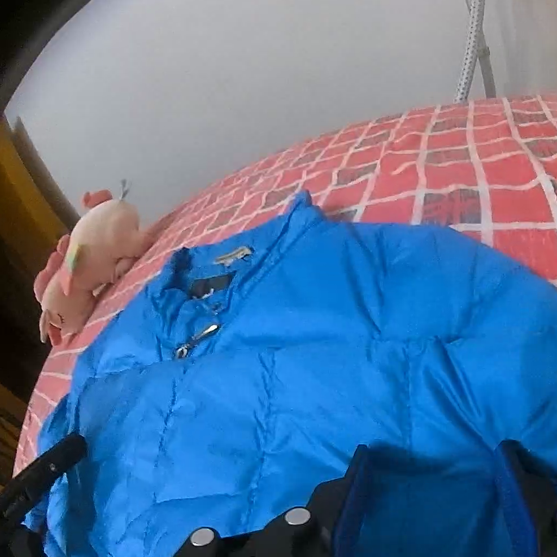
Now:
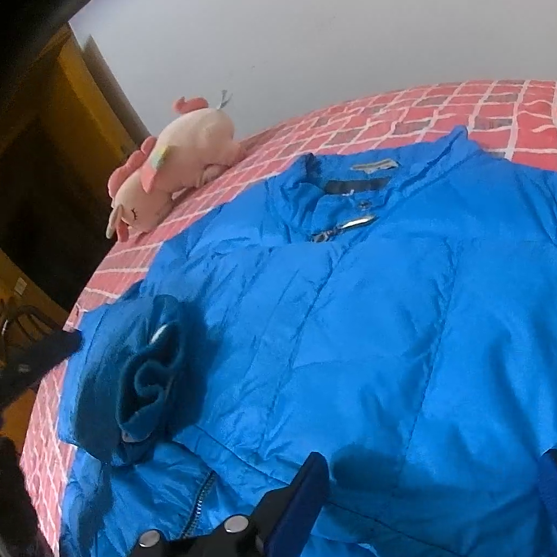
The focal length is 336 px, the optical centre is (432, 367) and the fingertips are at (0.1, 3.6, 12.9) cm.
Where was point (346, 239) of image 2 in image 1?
[198, 353]
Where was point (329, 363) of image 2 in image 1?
[180, 500]
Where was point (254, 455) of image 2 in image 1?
out of view
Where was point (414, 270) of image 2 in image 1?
[236, 394]
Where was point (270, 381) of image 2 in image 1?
[143, 514]
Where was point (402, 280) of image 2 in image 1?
[228, 406]
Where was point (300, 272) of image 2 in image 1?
[153, 399]
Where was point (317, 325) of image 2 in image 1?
[167, 460]
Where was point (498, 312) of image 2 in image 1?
[310, 442]
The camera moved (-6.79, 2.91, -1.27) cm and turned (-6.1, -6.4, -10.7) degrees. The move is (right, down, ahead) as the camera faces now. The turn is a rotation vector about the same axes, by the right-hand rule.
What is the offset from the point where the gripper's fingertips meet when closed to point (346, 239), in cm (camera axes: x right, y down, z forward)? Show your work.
Match in image 1: (198, 353)
Lens distortion: too large to triangulate
Depth ~ 20.3 cm
Right of the camera ~ -5.6 cm
Down from the camera ~ -8.3 cm
Offset = (right, down, depth) - fingertips = (-5.6, -8.3, 20.3) - (0.1, 3.6, 12.9) = (-5.7, -11.9, 7.4) cm
Between the fingers? no
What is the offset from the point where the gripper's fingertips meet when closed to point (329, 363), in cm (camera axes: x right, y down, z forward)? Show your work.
Match in image 1: (180, 500)
Lens distortion: too large to triangulate
Depth ~ 14.5 cm
Right of the camera ~ -4.6 cm
Down from the camera ~ -0.2 cm
Offset = (right, down, depth) - fingertips = (-4.6, -0.2, 14.5) - (0.1, 3.6, 12.9) = (-4.7, -3.8, 1.6) cm
Between the fingers? no
